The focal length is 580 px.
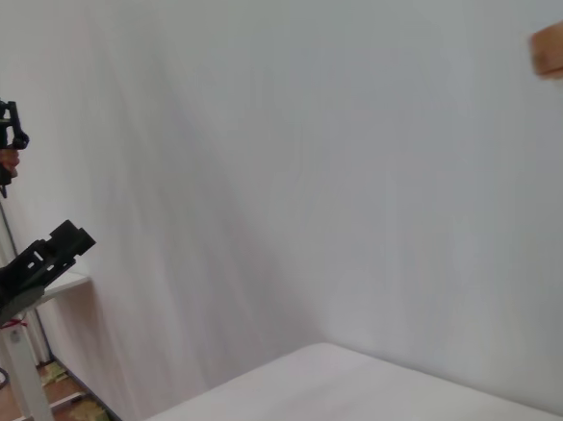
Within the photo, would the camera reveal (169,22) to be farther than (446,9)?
Yes

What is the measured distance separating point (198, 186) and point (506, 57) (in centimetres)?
65.7

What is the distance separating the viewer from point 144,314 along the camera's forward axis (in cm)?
149.8

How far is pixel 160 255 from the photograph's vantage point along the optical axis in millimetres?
1305

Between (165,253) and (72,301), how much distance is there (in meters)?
1.01

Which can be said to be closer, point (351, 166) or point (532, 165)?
point (532, 165)

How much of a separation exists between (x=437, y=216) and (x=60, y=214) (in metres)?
1.59

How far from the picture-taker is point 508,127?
52.1 centimetres

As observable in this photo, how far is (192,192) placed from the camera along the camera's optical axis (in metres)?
1.08

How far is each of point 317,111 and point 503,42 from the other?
272 millimetres

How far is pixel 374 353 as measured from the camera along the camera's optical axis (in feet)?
2.50

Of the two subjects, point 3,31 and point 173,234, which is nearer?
point 173,234

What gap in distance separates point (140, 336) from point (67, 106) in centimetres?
64.2

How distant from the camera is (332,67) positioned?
689mm

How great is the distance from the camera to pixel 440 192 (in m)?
0.60

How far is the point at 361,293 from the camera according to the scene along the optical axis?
0.75 metres

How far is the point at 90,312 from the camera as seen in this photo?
1951 mm

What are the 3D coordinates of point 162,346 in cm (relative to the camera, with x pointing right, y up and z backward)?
(-29.6, -33.8, -145.4)

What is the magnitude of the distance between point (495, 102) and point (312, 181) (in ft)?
0.98

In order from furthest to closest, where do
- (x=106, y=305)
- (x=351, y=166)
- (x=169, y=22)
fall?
(x=106, y=305)
(x=169, y=22)
(x=351, y=166)

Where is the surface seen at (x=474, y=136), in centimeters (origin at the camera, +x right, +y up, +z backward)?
(18.3, 7.1, -55.1)

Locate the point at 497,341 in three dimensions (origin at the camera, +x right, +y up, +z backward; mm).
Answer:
(220, -134, -592)

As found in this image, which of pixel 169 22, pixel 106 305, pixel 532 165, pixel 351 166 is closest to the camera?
pixel 532 165
